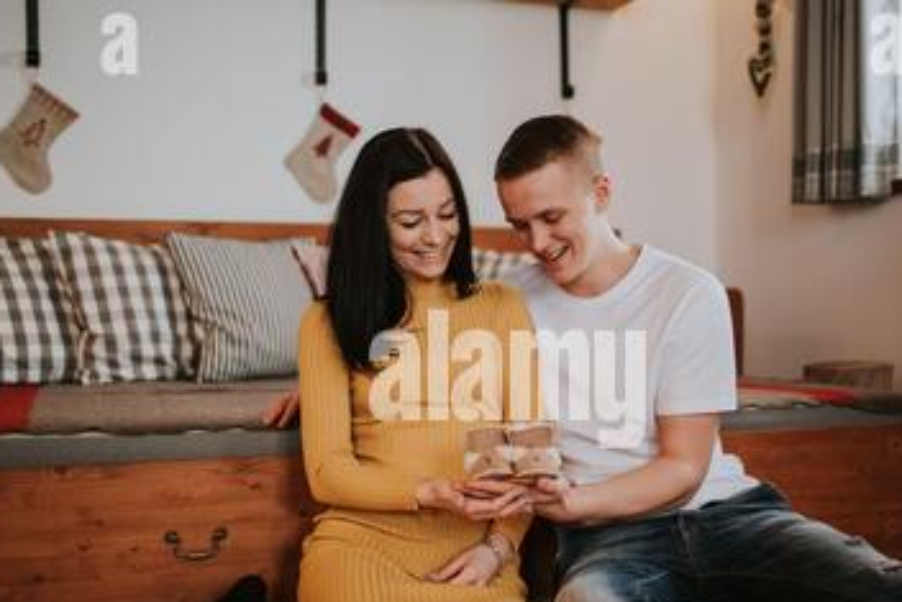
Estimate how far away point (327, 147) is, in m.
2.855
